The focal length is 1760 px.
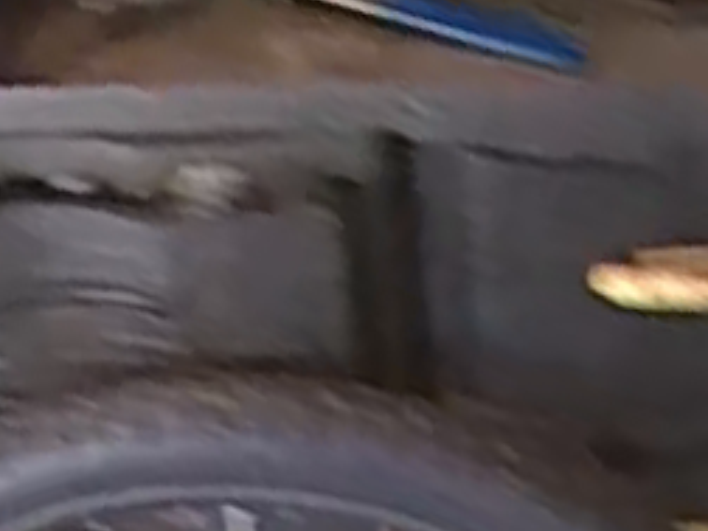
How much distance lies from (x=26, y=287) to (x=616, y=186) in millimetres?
317

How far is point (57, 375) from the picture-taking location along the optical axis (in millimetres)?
979

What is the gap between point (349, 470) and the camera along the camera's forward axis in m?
0.92

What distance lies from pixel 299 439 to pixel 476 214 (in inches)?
5.87

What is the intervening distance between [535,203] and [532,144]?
0.04m

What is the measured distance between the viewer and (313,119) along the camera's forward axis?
0.84 m

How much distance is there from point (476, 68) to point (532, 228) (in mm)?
92

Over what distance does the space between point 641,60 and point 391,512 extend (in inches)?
10.64

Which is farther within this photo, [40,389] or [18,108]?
[40,389]

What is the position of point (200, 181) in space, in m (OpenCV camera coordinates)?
(-0.077, -0.042, 0.887)

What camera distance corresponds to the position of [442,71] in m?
0.87

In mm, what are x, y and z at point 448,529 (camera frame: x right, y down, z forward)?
(50, 140, 928)

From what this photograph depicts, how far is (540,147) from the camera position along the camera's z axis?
857mm

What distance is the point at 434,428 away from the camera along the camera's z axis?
0.91 metres

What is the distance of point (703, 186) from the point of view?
0.85 meters

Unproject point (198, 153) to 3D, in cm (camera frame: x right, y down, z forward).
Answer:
(-7.8, -5.6, 87.8)

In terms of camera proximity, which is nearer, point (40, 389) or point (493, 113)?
point (493, 113)

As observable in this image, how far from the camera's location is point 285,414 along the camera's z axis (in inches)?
36.09

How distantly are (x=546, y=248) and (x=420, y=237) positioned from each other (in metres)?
0.07

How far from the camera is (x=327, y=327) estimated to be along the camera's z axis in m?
0.94
